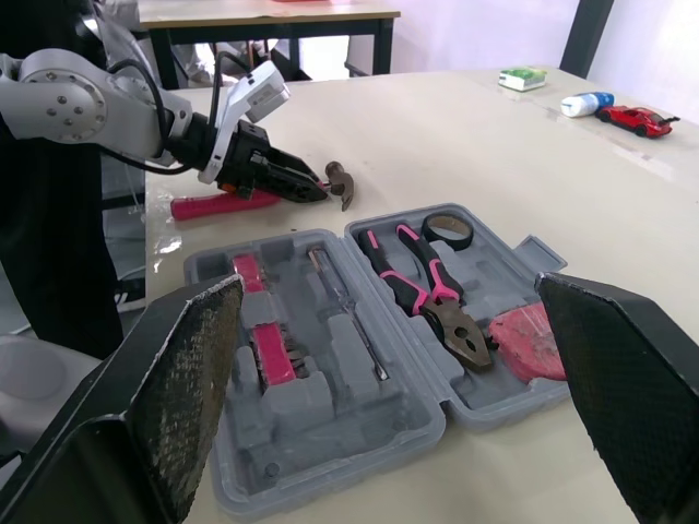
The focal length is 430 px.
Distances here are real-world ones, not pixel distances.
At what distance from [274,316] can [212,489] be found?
0.354ft

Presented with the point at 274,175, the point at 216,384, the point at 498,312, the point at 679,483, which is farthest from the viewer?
the point at 274,175

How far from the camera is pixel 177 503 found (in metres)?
0.07

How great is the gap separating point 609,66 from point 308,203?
0.73 meters

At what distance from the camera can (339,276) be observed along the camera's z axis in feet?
1.05

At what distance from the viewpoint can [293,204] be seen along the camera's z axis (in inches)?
16.98

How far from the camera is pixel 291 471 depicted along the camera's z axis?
213mm

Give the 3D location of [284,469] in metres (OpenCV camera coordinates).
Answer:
(-0.033, 0.107, 0.213)

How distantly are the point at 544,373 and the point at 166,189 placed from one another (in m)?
0.40

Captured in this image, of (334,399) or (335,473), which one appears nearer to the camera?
(335,473)

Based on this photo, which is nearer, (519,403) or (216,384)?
(216,384)

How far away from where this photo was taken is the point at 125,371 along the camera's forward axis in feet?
0.20

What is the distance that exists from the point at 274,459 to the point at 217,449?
0.03 metres

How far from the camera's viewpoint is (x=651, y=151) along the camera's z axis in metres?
0.56

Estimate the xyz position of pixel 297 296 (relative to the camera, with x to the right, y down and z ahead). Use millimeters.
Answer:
(-39, 28, 313)

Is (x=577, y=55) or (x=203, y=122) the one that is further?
(x=577, y=55)

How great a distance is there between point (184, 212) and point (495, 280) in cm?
28.4

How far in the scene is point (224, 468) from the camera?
8.09 inches

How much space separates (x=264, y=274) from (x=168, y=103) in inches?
6.55

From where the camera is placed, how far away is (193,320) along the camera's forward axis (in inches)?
2.89

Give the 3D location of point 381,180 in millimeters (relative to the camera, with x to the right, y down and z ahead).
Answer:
(35, -85, 470)

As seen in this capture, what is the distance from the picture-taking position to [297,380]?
0.25m

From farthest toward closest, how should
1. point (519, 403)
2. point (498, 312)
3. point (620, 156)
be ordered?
point (620, 156) → point (498, 312) → point (519, 403)
